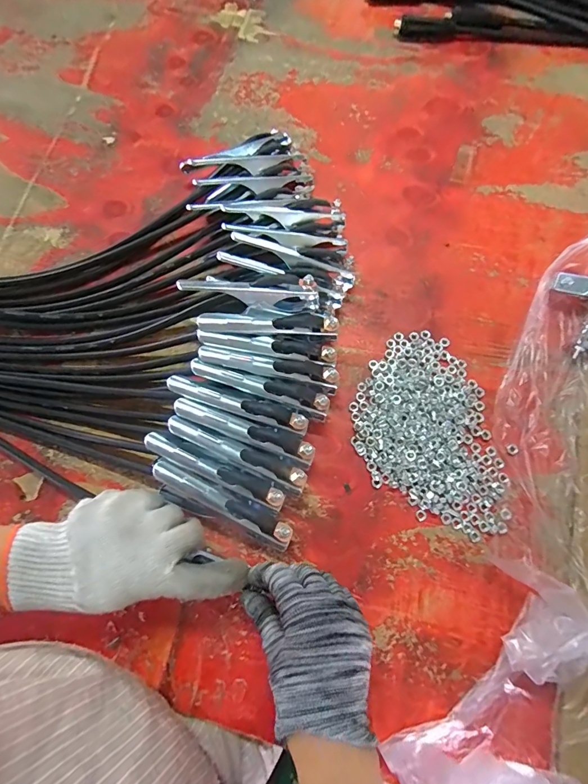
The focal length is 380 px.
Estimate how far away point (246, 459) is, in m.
0.356
